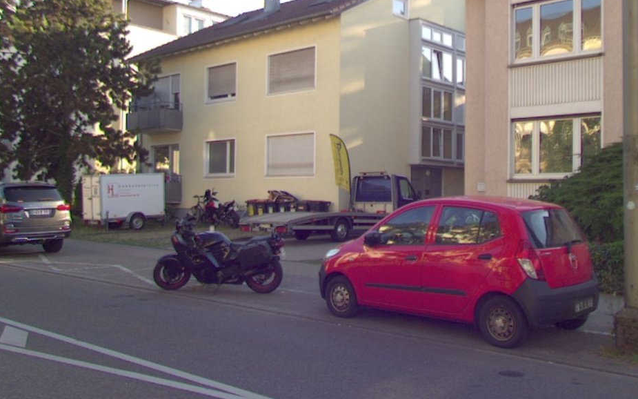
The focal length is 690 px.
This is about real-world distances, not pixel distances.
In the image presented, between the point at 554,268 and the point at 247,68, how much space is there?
22466mm

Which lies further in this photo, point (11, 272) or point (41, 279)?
point (11, 272)

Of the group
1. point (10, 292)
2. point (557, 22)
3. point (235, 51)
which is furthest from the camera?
point (235, 51)

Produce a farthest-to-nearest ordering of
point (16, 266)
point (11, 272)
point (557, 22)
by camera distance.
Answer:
point (557, 22)
point (16, 266)
point (11, 272)

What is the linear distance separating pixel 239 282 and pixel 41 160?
62.8ft

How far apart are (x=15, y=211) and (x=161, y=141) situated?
1586cm

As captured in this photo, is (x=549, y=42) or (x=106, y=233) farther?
(x=106, y=233)

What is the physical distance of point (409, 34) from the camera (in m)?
27.3

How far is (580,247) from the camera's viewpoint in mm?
7309

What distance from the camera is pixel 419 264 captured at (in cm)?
779

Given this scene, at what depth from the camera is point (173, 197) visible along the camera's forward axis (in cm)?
3076

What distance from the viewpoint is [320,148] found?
25025mm

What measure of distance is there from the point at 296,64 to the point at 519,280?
20.4 meters

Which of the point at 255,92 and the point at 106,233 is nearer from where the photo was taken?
the point at 106,233

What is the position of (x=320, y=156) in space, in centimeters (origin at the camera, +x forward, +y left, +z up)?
(2503, -7, 153)

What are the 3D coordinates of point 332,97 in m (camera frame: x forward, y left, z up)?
(24.64, -0.49, 3.58)

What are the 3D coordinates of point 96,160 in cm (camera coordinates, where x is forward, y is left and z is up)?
(2983, 950, 165)

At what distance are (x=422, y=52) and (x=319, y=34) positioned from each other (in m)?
4.61

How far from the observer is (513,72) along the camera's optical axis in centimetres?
1855

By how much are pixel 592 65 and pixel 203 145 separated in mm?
17653

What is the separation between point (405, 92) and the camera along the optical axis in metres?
27.2

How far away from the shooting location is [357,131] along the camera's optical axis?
2512 centimetres

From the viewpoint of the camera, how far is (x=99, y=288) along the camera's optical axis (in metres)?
12.0
